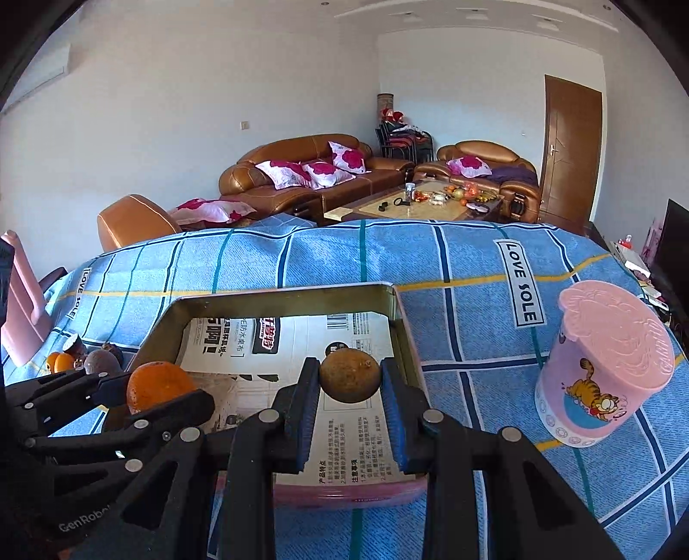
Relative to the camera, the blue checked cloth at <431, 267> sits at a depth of 0.237 meters.
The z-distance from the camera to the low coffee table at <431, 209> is 1.442 meters.
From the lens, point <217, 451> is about 0.063 meters away.
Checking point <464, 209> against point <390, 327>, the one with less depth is point <390, 327>.
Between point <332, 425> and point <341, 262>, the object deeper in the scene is point <341, 262>.
